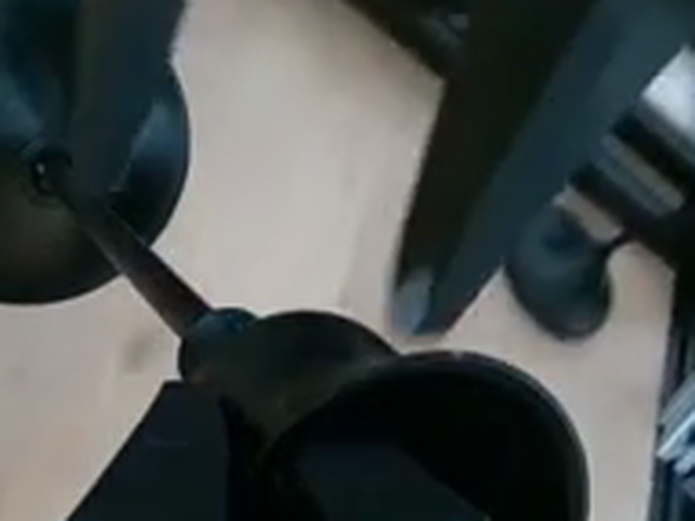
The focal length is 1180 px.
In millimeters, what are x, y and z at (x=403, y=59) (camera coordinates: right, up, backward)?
(24, 96, -570)

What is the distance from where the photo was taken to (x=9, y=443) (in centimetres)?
36.8

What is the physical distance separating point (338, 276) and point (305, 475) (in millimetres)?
408

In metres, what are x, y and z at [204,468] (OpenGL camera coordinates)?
(-0.011, -0.015, -0.085)

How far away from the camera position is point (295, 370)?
0.329ft

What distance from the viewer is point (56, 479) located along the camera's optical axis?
375 millimetres

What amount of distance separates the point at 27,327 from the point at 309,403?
0.313 m

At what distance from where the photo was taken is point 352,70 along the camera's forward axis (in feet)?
1.787

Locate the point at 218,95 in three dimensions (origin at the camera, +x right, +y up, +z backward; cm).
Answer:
(-5.5, 6.8, -48.5)

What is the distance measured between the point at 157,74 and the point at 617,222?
51.3 centimetres

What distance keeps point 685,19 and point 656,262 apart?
19.30 inches

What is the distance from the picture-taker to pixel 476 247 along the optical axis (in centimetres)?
16.1

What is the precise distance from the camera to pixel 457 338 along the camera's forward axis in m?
0.527

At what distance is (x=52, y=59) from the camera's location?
156 millimetres

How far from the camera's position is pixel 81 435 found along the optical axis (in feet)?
1.270

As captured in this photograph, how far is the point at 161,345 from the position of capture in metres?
0.421

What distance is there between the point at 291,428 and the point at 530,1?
110 millimetres
